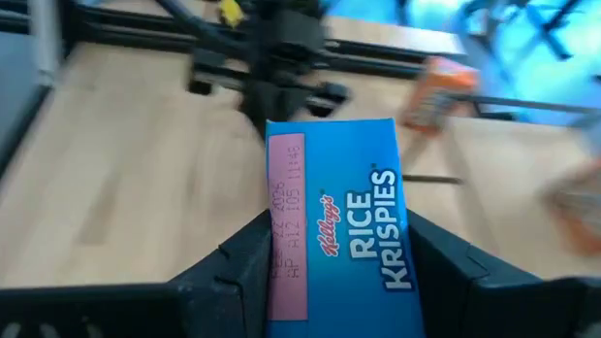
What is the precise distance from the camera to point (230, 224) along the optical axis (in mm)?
402

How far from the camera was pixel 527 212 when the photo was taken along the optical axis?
0.490 meters

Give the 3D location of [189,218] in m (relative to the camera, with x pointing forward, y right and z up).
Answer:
(0.398, -0.140, -0.062)

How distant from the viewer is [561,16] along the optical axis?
8.519 ft

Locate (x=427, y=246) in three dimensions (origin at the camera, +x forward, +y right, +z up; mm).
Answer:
(77, 32, -19)

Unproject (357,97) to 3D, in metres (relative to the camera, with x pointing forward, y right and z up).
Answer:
(0.566, 0.103, 0.129)

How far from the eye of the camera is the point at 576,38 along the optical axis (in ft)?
8.316

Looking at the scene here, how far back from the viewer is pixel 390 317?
76 mm

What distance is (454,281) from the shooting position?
66 mm

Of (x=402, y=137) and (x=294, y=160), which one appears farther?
(x=402, y=137)

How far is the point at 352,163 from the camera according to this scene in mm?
89

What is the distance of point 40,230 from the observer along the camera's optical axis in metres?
0.362

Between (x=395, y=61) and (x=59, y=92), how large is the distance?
582 millimetres

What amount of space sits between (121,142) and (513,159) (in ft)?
2.103

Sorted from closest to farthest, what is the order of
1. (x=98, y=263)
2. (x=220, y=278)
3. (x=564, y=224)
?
1. (x=220, y=278)
2. (x=98, y=263)
3. (x=564, y=224)

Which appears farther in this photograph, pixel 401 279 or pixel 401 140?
pixel 401 140

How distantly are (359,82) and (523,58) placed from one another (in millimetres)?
2364

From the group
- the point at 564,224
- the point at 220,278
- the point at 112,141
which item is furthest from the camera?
the point at 564,224

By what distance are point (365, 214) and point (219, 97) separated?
0.474 metres

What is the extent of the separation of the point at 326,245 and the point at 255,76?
0.269 meters

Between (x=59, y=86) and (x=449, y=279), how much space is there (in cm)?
58.5

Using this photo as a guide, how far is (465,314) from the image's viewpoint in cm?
6.2

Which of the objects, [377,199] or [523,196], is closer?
[377,199]
